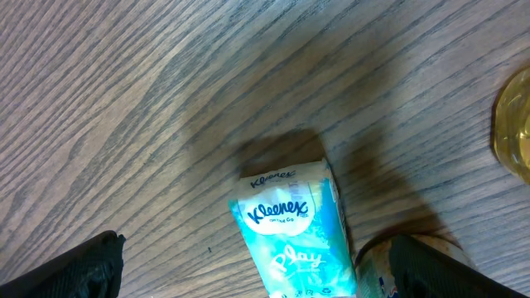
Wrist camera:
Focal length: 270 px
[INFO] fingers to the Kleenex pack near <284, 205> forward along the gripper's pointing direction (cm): 3.4
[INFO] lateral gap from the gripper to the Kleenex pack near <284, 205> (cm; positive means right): 1.0
